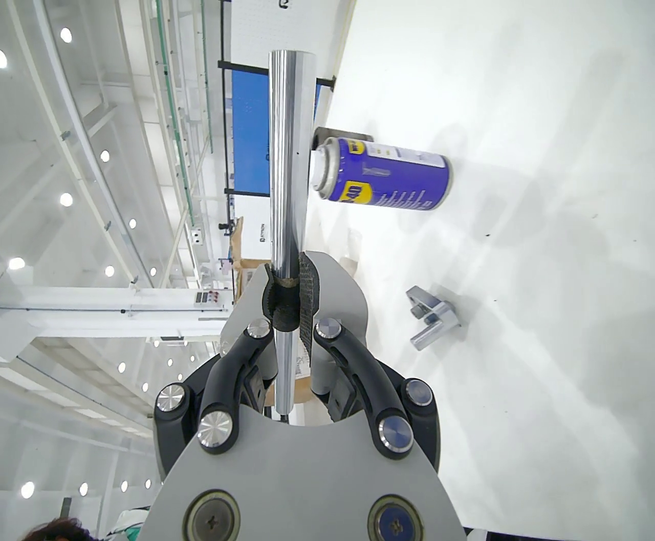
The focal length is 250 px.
1. depth of pixel (252, 126) relative to pixel (263, 26), how much more
Approx. 2.0 ft.
2. Could you work out the distance between pixel (262, 162) and pixel (252, 126)?
Approx. 1.4 ft.
3. What's the camera's distance to pixel (262, 162)?
Approx. 9.7 ft.
